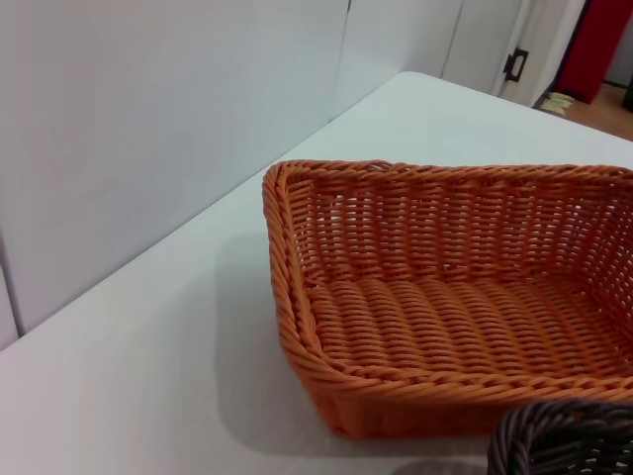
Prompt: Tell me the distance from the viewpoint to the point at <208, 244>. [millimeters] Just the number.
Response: 490

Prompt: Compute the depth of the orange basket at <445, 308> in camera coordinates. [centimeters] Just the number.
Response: 44.4

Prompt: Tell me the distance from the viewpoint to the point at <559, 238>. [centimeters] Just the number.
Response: 47.4

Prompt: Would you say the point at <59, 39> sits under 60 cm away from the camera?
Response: Yes.

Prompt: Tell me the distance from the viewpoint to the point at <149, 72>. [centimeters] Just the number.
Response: 39.5

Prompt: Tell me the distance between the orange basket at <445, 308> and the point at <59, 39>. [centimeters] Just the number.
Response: 30.5

